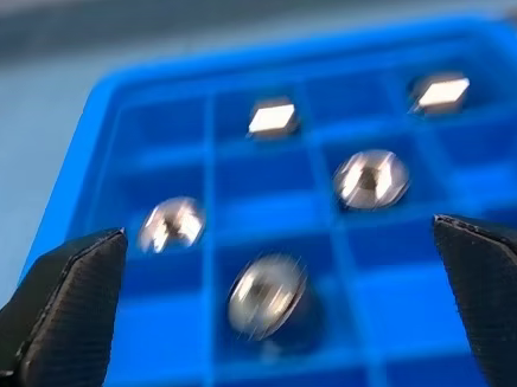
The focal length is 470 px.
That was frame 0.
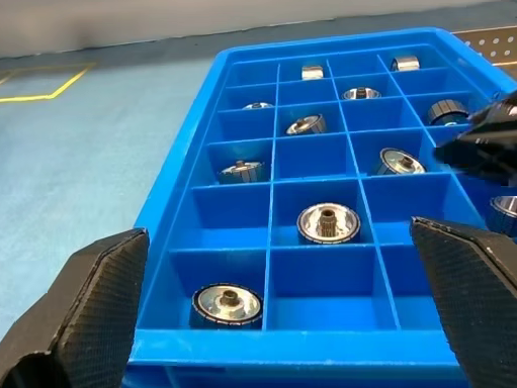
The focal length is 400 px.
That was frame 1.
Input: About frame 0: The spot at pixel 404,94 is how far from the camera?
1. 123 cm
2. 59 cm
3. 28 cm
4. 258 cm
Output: 3. 28 cm
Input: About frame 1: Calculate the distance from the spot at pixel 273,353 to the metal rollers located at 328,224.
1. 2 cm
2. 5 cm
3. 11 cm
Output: 3. 11 cm
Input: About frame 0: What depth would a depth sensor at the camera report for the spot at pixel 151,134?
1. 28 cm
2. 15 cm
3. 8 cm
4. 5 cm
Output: 1. 28 cm
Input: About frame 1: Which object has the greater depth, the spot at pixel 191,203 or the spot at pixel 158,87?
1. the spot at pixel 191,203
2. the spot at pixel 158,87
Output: 2. the spot at pixel 158,87
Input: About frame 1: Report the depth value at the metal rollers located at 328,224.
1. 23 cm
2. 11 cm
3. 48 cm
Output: 1. 23 cm
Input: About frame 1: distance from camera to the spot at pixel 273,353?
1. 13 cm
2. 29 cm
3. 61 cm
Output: 1. 13 cm
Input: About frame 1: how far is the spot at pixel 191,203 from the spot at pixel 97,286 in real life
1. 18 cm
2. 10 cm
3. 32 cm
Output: 1. 18 cm
